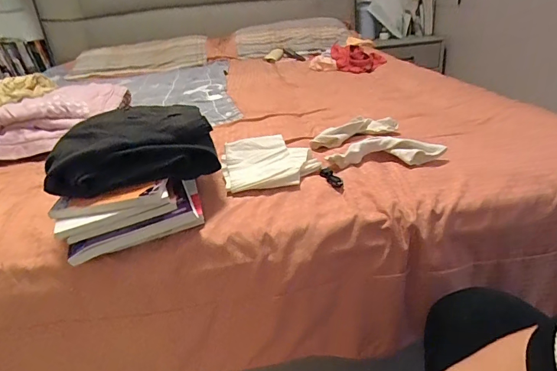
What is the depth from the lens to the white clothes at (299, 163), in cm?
68.8
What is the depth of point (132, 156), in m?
0.522
